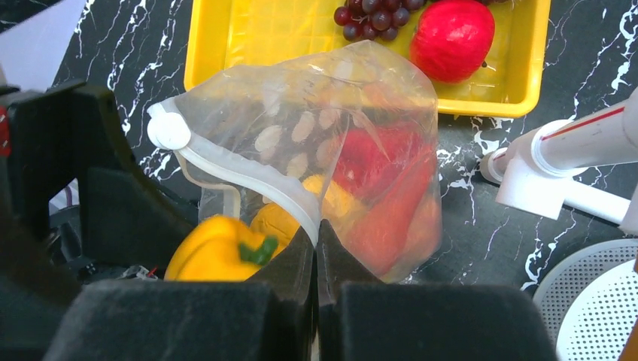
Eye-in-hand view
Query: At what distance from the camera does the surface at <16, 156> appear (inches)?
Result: That's 4.9 in.
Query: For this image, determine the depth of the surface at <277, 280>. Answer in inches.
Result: Roughly 3.2 in from the viewpoint.
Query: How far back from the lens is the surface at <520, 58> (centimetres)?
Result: I'd say 31.7 cm.
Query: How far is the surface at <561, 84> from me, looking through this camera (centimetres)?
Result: Looks like 34.2 cm.
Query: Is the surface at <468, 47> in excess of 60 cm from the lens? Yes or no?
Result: No.
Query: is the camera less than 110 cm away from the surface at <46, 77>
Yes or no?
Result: Yes.
